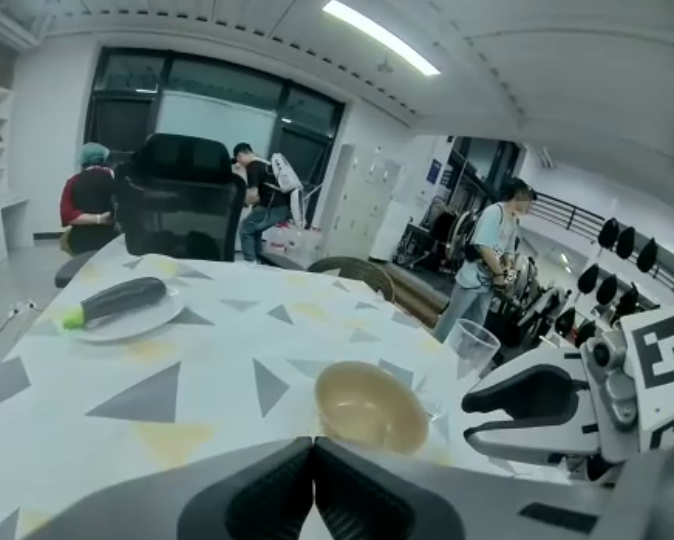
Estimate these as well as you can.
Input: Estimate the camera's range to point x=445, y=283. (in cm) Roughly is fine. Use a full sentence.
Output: Point x=445, y=283 is at a depth of 405cm.
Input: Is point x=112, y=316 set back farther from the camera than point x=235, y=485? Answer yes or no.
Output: yes
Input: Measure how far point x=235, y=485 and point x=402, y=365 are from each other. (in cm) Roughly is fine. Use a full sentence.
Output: The distance from point x=235, y=485 to point x=402, y=365 is 35cm.
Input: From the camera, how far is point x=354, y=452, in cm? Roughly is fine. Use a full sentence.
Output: Point x=354, y=452 lies at roughly 8cm from the camera.
